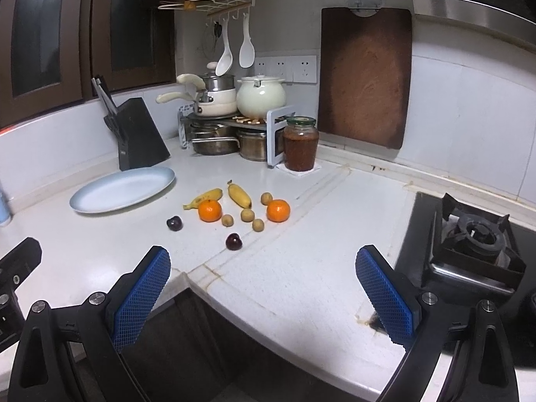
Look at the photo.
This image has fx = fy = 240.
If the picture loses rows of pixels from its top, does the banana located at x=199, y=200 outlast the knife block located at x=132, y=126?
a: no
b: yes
b

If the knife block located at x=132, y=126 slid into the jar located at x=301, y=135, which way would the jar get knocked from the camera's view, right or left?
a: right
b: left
a

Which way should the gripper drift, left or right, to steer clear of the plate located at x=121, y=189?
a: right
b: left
a

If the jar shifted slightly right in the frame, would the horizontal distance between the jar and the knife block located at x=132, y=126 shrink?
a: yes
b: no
b

